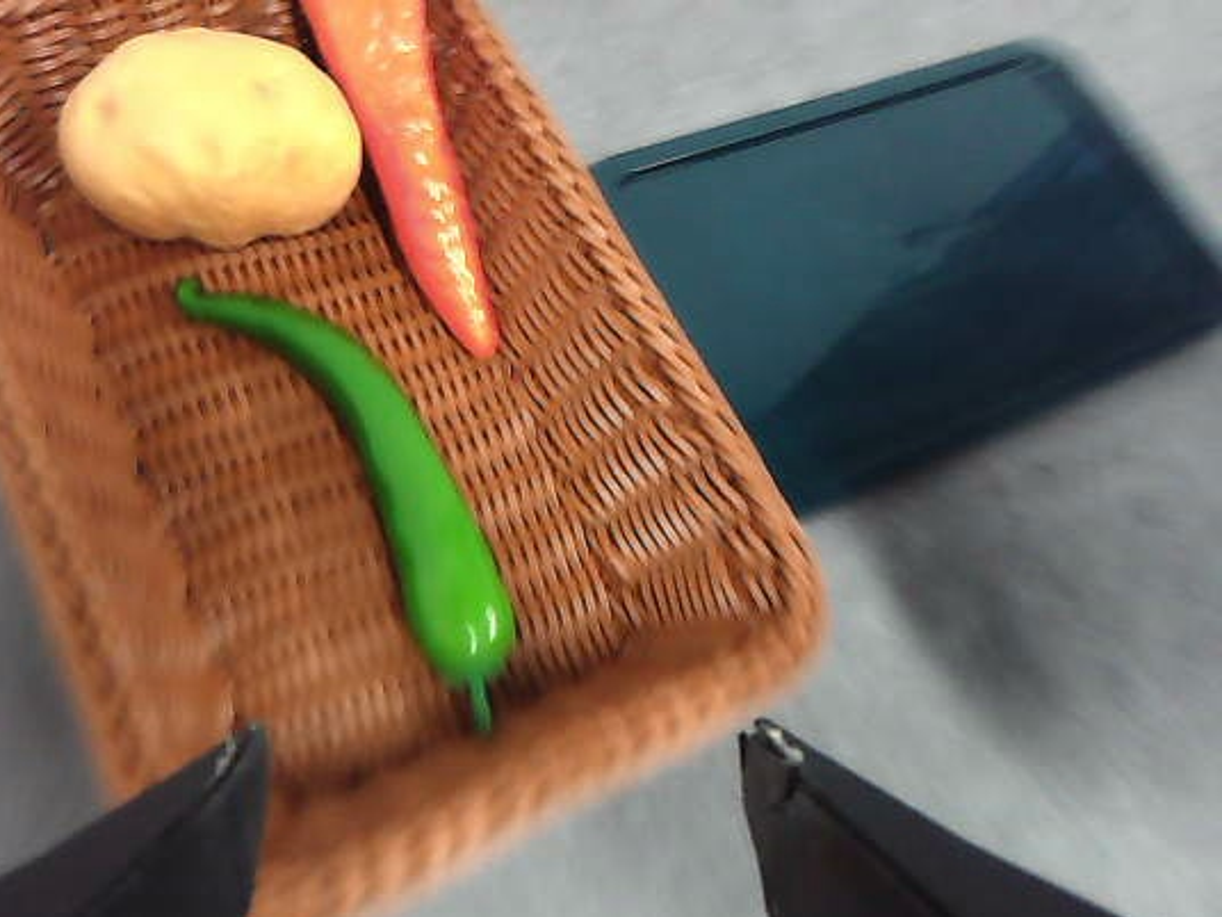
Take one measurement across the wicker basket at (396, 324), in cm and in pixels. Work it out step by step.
Physical size ≈ 19.9 cm
Edges: (18, 528), (610, 210)
Size in the image = √((610 − 18)² + (528 − 210)²) = 672 px
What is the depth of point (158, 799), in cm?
10.7
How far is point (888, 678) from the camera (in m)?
0.358
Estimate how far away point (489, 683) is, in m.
0.319
